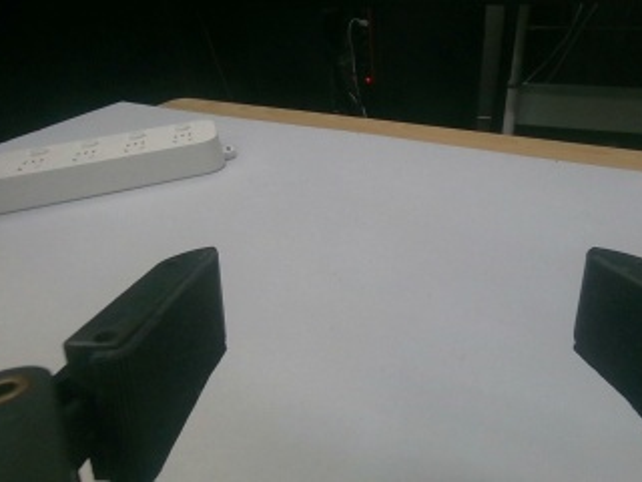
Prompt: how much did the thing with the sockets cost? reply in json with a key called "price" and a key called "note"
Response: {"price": null, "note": "can't tell the price from the photo"}

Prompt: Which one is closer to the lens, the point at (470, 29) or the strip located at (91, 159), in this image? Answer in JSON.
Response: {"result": "strip located at (91, 159)"}

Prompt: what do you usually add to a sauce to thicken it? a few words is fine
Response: cornstarch or flour

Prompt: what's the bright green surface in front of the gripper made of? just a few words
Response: it's not green, it's whitish

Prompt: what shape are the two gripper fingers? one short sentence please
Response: they're chunky wedge-like blocks with slanted edges.

